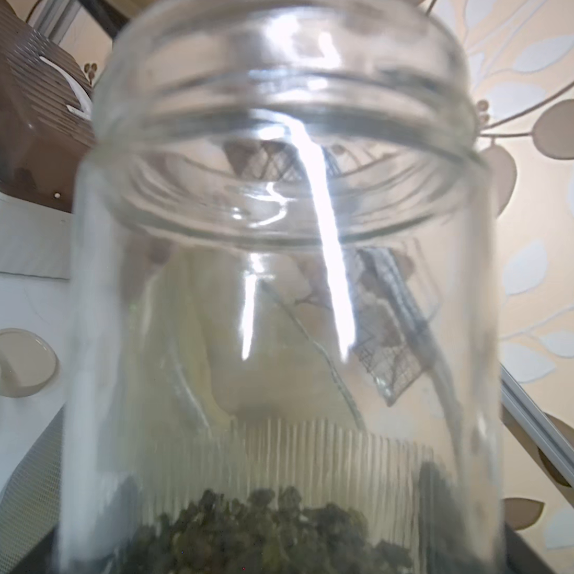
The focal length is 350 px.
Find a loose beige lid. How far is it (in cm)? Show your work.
Location: (22, 363)
Edges: (16, 328), (32, 394)
Size in the image = sqrt((32 - 16)^2 + (394 - 328)^2) = 68 px
Real size: about 8.6 cm
Depth = focal length * real size / size in the image = 350 * 8.6 / 68 = 44.3 cm
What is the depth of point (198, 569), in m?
0.070
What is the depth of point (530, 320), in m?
0.467
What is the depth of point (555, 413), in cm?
46.6
